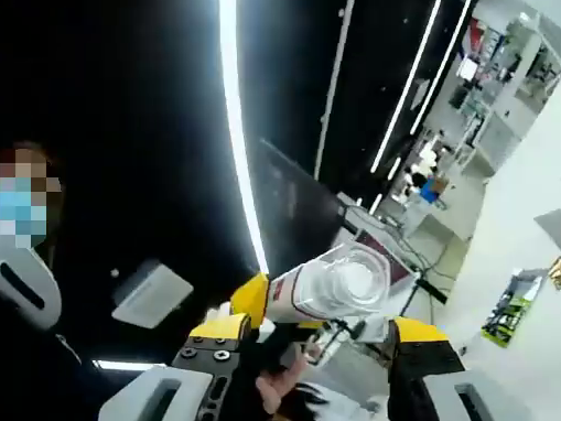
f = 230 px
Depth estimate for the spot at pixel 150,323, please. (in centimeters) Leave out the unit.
258.8

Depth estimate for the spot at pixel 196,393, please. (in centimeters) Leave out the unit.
5.0

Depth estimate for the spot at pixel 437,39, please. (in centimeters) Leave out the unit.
339.5

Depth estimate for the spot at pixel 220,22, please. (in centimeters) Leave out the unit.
115.0

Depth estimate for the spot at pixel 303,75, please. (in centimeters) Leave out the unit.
252.6

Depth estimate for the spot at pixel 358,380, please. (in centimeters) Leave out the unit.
142.9

